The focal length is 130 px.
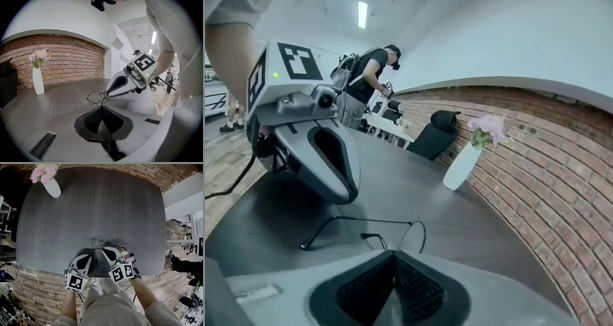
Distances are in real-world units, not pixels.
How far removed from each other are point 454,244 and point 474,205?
0.31 metres

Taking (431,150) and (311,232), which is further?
(431,150)

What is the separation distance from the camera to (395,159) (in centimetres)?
52.0

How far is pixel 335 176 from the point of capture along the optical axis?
121mm

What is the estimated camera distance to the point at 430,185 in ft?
1.41

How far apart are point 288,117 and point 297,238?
0.13m

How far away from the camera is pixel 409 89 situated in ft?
7.59

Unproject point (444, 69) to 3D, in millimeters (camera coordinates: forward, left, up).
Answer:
(1309, -392, 1017)

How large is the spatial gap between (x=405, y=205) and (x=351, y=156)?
153mm

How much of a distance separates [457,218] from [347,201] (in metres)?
0.29

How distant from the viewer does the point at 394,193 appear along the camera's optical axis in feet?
0.92

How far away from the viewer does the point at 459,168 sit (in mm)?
496

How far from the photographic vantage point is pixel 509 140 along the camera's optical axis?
67.2 centimetres

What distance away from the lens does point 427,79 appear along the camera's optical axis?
1.62 m

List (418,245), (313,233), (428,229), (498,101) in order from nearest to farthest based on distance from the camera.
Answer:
(313,233)
(418,245)
(428,229)
(498,101)

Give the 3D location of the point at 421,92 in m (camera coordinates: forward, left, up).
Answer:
(2.046, -0.214, 1.148)

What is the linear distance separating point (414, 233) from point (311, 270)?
0.17 metres

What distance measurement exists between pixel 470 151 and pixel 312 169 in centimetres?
49.2

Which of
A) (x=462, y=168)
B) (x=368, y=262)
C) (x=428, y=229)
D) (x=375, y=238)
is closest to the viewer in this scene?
(x=368, y=262)

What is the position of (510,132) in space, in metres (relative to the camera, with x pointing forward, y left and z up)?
(0.681, -0.592, 0.192)

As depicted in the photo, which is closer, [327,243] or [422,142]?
[327,243]

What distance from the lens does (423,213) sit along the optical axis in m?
0.26
